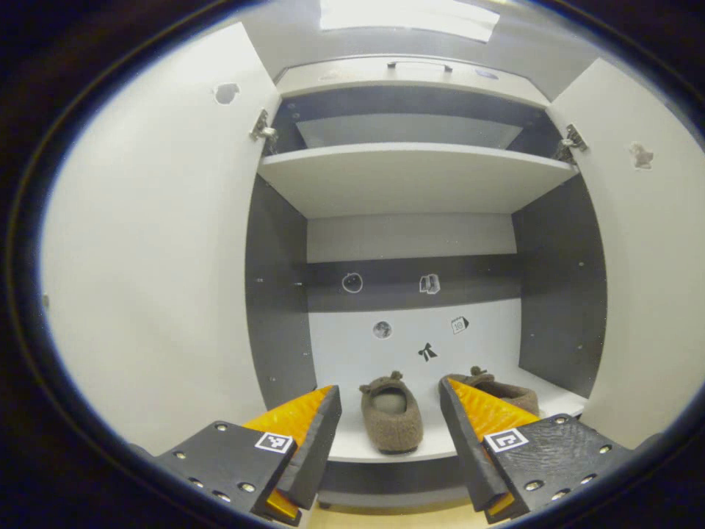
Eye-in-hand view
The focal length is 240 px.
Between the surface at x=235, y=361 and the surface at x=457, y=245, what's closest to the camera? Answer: the surface at x=235, y=361
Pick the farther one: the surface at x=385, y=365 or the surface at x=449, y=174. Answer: the surface at x=385, y=365
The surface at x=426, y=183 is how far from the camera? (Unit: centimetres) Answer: 37.5 cm
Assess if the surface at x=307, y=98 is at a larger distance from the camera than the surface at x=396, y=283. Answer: nope
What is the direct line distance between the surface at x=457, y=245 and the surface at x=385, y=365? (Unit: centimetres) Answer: 36.9 cm
